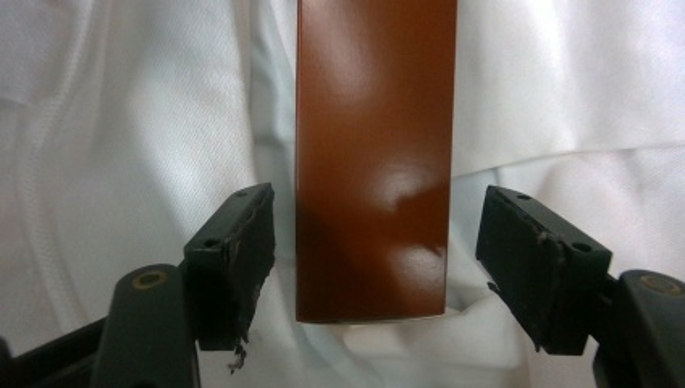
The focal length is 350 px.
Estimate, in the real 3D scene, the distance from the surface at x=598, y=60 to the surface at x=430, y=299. Roughly 122 mm.
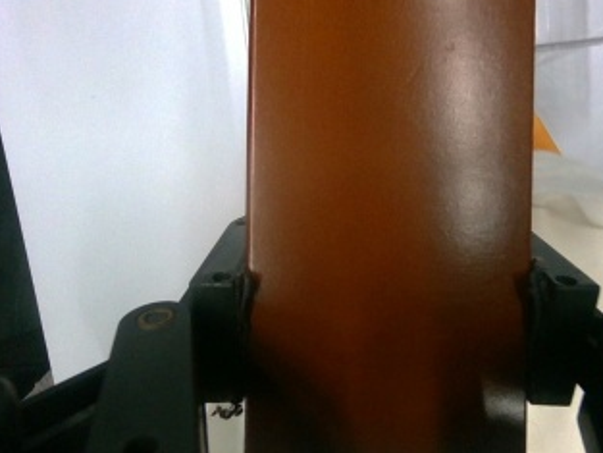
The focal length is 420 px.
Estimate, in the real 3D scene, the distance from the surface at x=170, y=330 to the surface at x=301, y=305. Roughly 24 mm.
